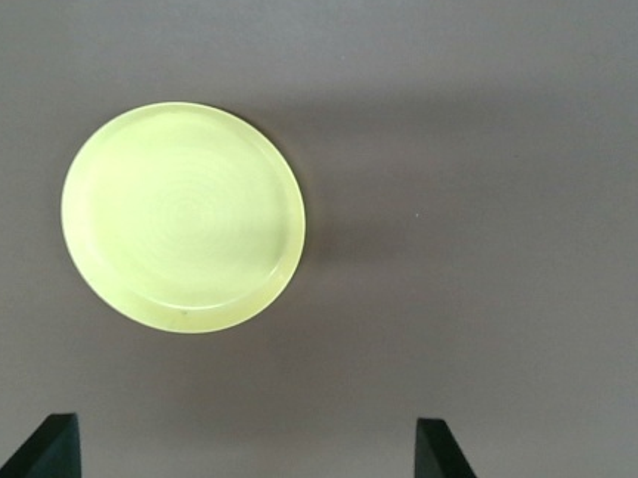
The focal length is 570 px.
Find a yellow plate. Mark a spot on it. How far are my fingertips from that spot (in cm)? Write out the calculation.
Where the fingertips would meet: pixel (252, 430), depth ≈ 16.4 cm
Yellow plate: pixel (183, 216), depth ≈ 45.3 cm
Forward = object depth − fingertip depth = 45.3 − 16.4 = 28.9 cm
Right of the fingertips ≈ -7.3 cm
Down from the fingertips ≈ -6.5 cm
Straight-line distance = √(forward² + right² + down²) = √(28.9² + (-7.3)² + (-6.5)²) = 30.5 cm
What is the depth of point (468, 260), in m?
0.459
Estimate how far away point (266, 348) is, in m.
0.490
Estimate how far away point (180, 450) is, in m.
0.524
